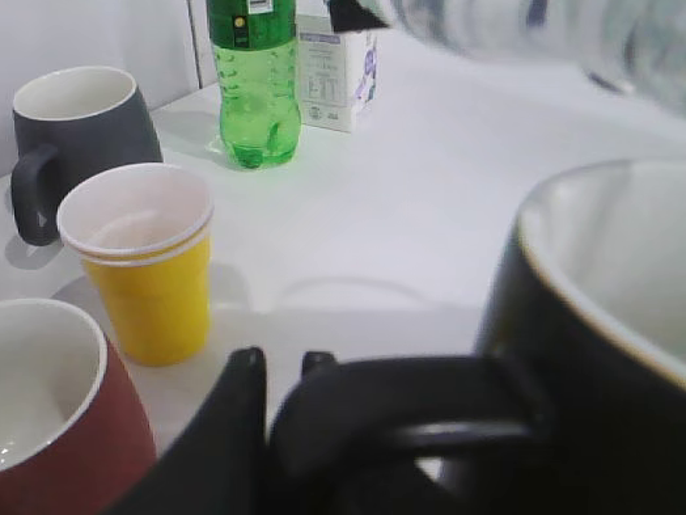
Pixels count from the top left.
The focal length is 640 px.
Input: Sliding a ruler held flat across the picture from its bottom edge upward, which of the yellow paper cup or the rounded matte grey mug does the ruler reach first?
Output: the yellow paper cup
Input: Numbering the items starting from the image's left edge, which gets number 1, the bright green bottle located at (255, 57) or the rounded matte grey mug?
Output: the rounded matte grey mug
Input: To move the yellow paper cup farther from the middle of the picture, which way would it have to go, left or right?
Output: left
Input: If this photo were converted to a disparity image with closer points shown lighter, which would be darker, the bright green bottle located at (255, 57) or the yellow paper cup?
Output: the bright green bottle
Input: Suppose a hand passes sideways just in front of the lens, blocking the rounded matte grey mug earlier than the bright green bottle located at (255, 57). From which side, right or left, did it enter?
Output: left
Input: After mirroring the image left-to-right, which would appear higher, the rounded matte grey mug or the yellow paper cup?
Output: the rounded matte grey mug
